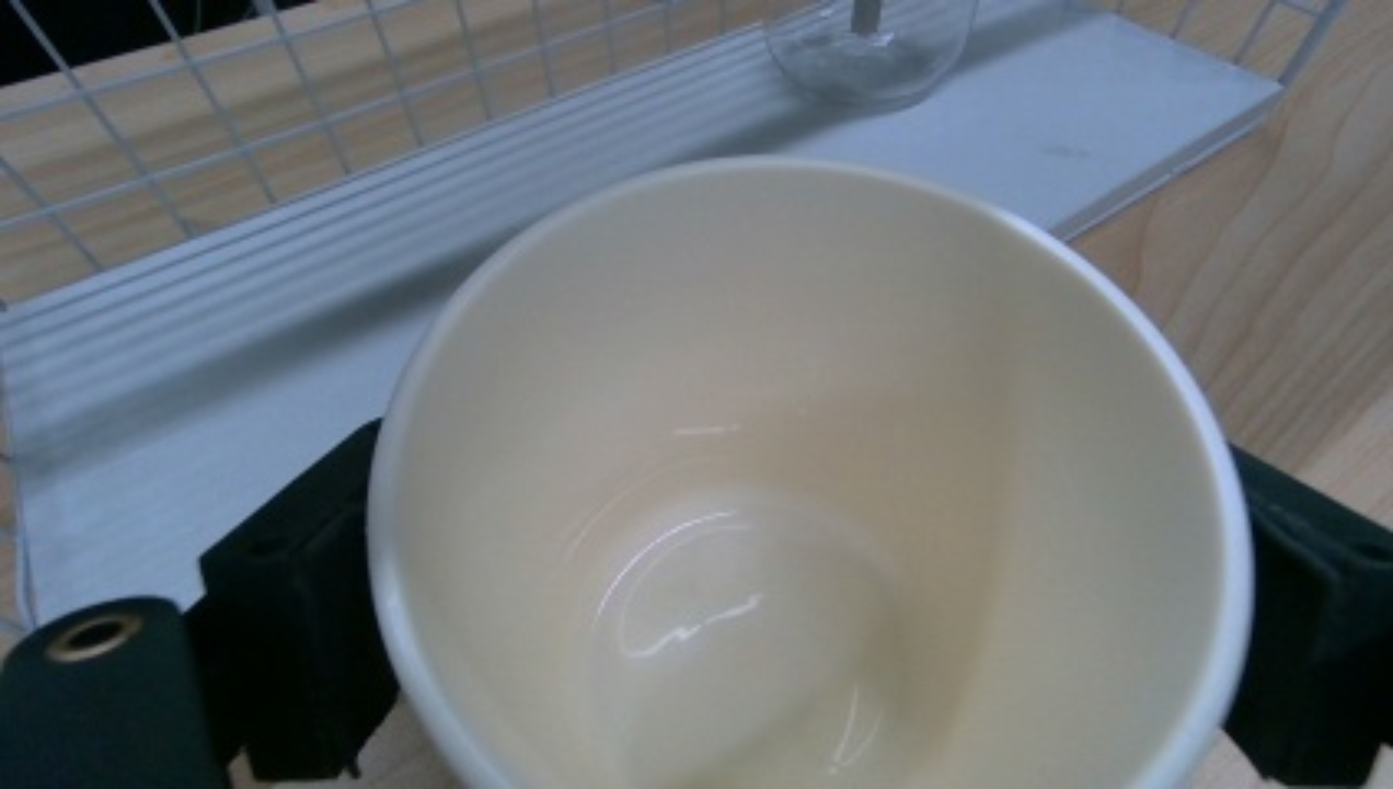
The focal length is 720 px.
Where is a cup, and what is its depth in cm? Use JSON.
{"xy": [806, 494], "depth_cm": 12.6}
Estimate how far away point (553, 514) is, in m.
0.10
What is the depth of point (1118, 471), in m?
0.08
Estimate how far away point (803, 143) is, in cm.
23.6
